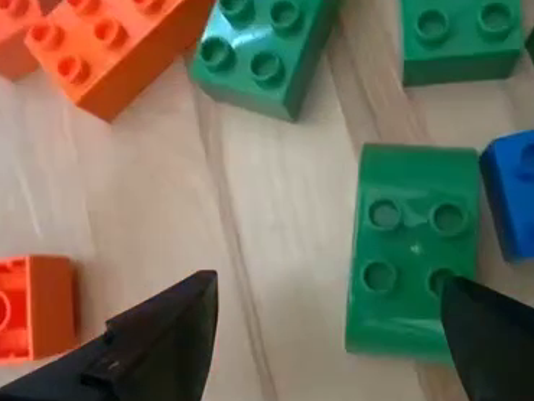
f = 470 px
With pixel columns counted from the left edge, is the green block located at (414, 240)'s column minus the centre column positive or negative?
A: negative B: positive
B: positive
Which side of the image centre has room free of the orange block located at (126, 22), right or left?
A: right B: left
A: right
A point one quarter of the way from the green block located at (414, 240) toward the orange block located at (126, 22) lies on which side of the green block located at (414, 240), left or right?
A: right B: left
B: left
